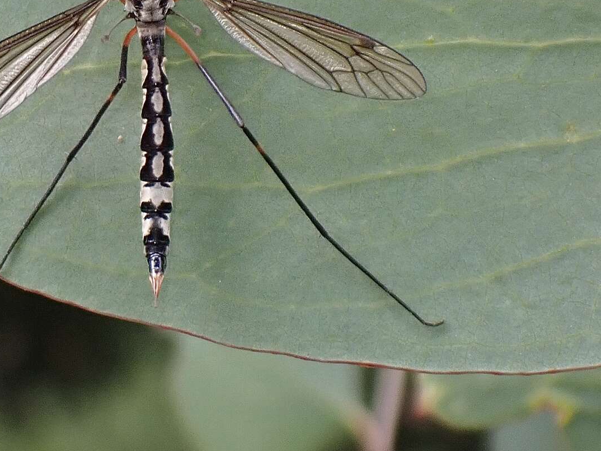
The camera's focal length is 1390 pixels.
**i need the depth for the out of focus leaf at x=259, y=408
Measure in centimeters.**
12.5 centimetres or so.

